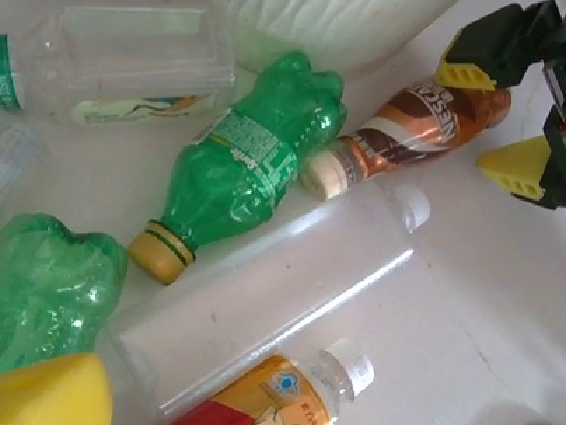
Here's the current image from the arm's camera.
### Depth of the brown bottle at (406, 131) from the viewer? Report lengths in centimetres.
Approximately 35.5 centimetres

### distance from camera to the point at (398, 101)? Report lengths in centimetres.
Approximately 36.5 centimetres

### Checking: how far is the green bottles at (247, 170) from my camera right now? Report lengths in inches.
Approximately 11.7 inches

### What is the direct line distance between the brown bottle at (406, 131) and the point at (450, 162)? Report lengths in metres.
Approximately 0.084 metres

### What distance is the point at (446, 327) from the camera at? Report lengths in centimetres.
Approximately 37.9 centimetres

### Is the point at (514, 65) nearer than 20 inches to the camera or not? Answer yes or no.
Yes

